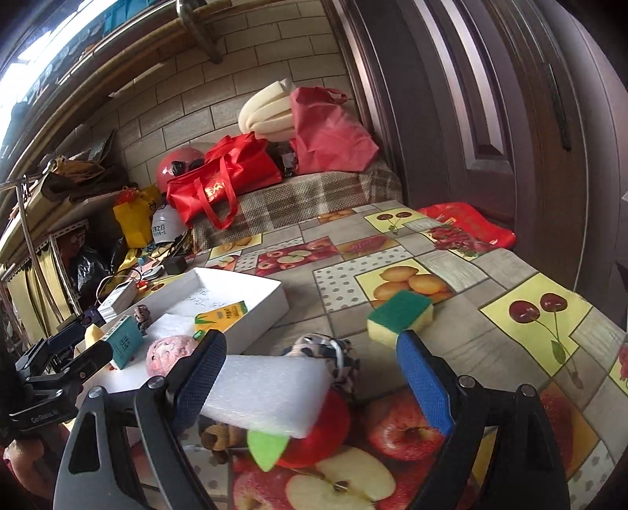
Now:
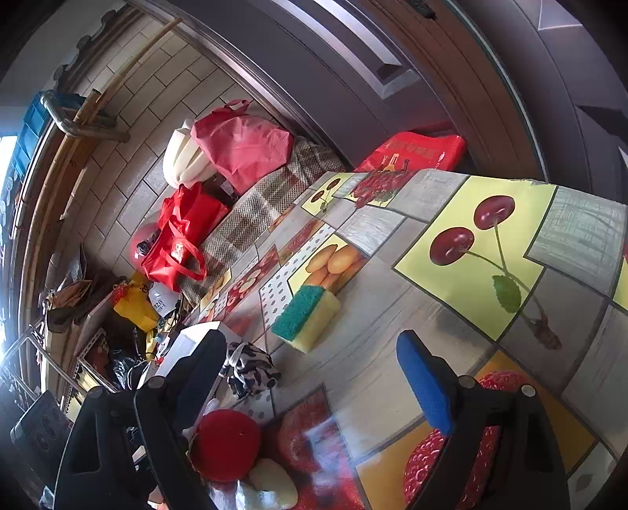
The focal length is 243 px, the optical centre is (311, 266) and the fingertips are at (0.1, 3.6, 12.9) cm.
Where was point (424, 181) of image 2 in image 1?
[504, 258]
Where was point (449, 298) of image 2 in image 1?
[524, 344]
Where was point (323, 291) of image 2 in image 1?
[429, 304]
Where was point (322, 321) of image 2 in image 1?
[417, 328]
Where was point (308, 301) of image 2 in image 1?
[417, 306]
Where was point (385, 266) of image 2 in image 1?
[472, 305]
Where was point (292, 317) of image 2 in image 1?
[402, 315]
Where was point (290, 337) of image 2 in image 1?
[399, 331]
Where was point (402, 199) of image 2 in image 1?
[486, 262]
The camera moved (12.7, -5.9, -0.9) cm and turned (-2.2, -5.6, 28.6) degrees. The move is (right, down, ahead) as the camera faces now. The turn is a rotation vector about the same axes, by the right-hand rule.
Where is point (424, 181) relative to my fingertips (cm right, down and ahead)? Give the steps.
Same point in image 1: (504, 258)
Lens distortion: too large to triangulate
Estimated depth ≈ 24.1 cm
Right of the camera ≈ 12.8 cm
Down from the camera ≈ -9.6 cm
Offset = (right, down, depth) - fingertips = (12.8, -9.6, 24.1) - (0.1, 3.6, 12.9) = (12.7, -13.2, 11.2) cm
Between the fingers? no
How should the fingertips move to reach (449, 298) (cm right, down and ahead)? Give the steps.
Same point in image 1: (524, 344)
Lens distortion: too large to triangulate
Estimated depth ≈ 13.7 cm
Right of the camera ≈ 8.9 cm
Down from the camera ≈ 2.1 cm
Offset = (right, down, depth) - fingertips = (8.9, 2.1, 13.7) - (0.1, 3.6, 12.9) = (8.8, -1.5, 0.8) cm
Between the fingers? no
